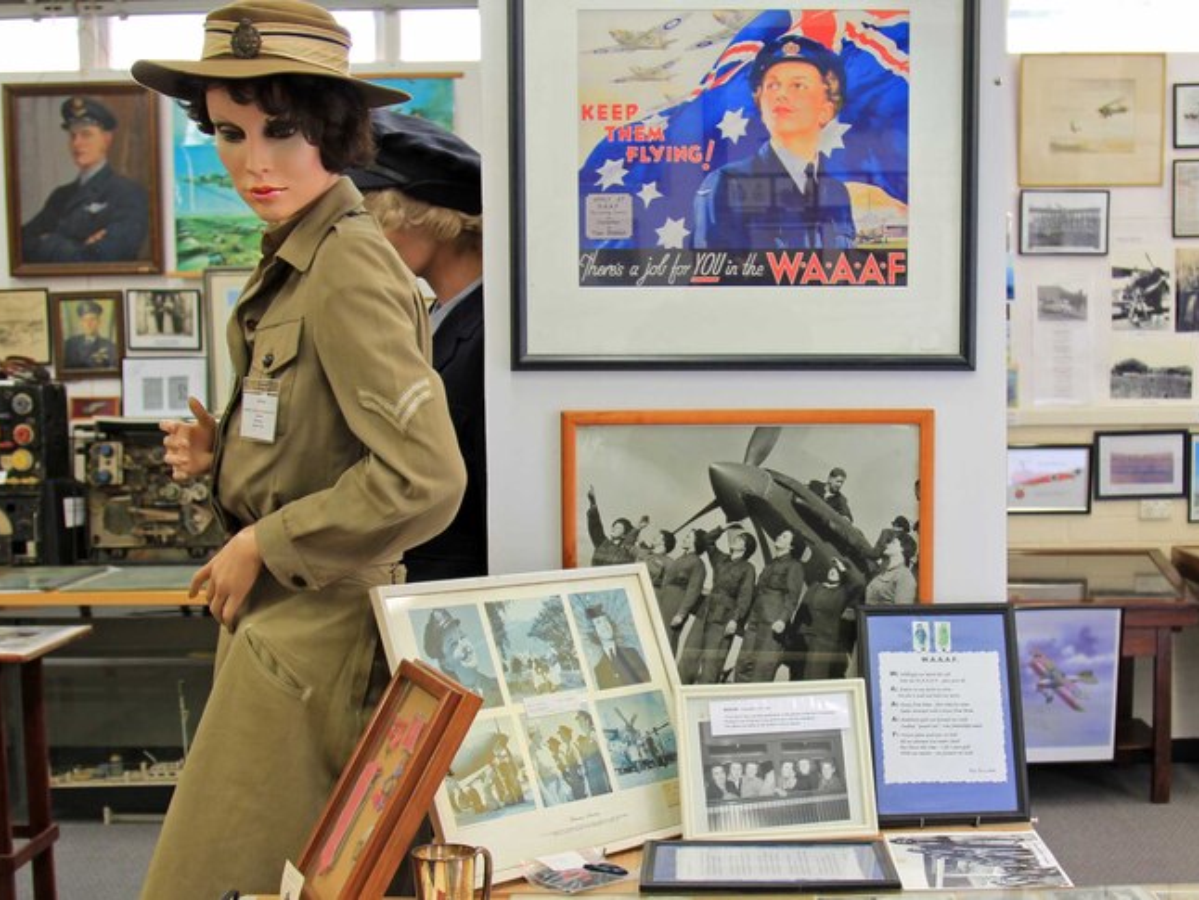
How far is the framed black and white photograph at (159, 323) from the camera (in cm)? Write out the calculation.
Edges: (126, 320), (201, 320)
Real span ≈ 29.7 cm
Span in pixels = 201 − 126 = 75 px
Focal length ≈ 1230 px
Depth = focal length × real span / span in pixels = 1230 × 29.7 / 75 = 487.1 cm
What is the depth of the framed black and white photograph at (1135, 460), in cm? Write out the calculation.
Edges: (1094, 465), (1186, 465)
Real span ≈ 35.9 cm
Span in pixels = 1186 − 1094 = 92 px
Depth = focal length × real span / span in pixels = 1230 × 35.9 / 92 = 480.0 cm
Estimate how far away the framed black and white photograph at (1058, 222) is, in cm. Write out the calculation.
Edges: (1018, 222), (1109, 222)
Real span ≈ 35.5 cm
Span in pixels = 1109 − 1018 = 91 px
Depth = focal length × real span / span in pixels = 1230 × 35.5 / 91 = 479.8 cm
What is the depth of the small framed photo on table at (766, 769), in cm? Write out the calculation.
Edges: (678, 762), (872, 762)
Real span ≈ 26.9 cm
Span in pixels = 872 − 678 = 194 px
Depth = focal length × real span / span in pixels = 1230 × 26.9 / 194 = 170.6 cm
